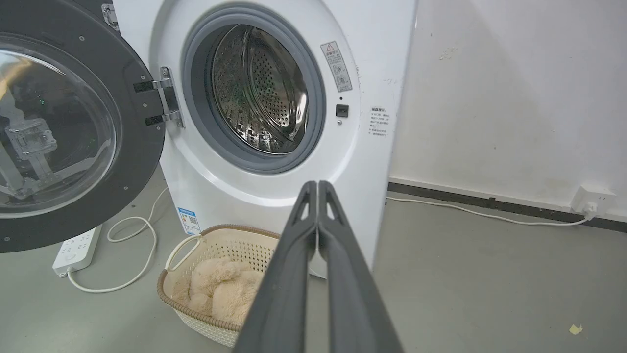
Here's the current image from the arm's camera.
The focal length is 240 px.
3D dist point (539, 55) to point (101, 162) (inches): 44.6
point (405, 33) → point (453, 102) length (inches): 23.5
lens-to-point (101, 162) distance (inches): 17.5
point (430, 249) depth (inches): 30.1
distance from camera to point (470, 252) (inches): 29.5
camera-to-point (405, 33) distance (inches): 13.0
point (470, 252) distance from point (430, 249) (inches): 4.8
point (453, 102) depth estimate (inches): 31.8
